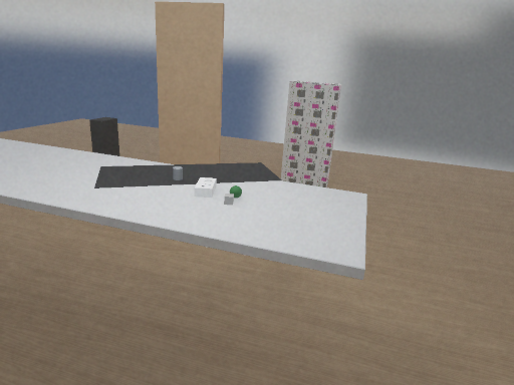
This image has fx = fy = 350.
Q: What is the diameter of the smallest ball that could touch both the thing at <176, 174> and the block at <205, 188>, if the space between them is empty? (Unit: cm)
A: About 8.6 centimetres
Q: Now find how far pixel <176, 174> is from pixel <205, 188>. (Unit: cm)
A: About 18.9 centimetres
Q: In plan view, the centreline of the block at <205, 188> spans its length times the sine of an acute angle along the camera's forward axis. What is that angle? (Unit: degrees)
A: About 89 deg
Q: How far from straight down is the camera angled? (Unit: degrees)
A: About 70 deg
